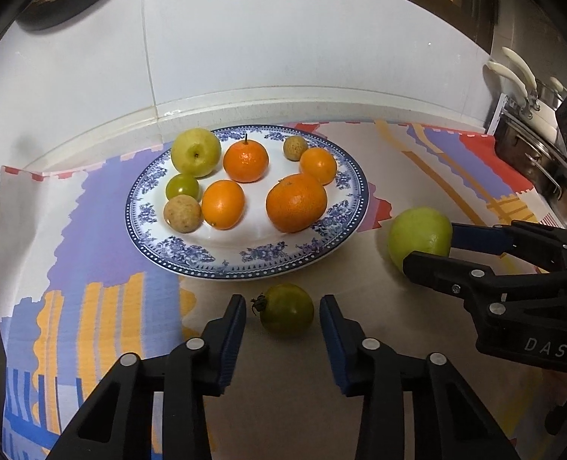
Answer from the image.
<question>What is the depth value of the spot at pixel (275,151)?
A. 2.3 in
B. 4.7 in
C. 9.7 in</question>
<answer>C</answer>
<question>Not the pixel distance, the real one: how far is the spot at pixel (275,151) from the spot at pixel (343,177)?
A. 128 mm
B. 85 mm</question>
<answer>B</answer>
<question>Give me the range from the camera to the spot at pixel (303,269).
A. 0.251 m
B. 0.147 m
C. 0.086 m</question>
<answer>B</answer>
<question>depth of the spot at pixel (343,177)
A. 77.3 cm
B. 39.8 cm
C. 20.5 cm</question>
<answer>C</answer>
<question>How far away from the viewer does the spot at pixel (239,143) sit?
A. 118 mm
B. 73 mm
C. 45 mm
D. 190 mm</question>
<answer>D</answer>
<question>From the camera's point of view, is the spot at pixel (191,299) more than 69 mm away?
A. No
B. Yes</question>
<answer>B</answer>
